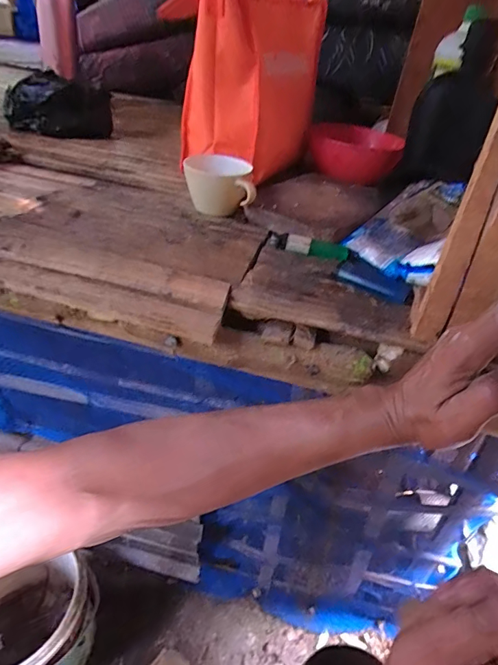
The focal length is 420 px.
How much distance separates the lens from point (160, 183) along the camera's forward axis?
55.3cm

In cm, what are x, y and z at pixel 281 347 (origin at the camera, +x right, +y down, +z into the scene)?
(2.6, 1.2, 33.0)

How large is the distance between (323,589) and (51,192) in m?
0.722

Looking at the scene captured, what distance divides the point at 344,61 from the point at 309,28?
0.273m

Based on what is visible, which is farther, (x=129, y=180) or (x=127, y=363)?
(x=129, y=180)

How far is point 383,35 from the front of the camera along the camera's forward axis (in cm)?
76.7

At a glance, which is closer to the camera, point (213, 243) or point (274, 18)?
point (213, 243)

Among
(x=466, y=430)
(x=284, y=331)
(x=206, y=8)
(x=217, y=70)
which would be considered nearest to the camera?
(x=466, y=430)

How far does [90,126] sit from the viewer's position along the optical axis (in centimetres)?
68.0

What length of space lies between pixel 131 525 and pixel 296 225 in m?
0.311

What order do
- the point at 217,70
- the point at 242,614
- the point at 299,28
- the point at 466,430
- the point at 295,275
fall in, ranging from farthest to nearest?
the point at 242,614 → the point at 299,28 → the point at 217,70 → the point at 295,275 → the point at 466,430

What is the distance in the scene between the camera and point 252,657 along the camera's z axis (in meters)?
0.669

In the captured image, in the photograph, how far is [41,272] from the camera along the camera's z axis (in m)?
0.339

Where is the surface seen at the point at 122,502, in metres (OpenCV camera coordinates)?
(-0.080, 0.109, 0.274)

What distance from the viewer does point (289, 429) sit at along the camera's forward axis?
28.6cm

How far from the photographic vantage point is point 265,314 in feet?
1.086

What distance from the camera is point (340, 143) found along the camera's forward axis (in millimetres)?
601

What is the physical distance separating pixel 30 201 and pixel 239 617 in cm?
69.6

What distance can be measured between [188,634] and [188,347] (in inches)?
23.23

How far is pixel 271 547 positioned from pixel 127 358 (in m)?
0.391

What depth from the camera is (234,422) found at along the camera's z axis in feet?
0.958

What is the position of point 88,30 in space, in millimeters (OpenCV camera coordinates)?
(-336, -633, 877)
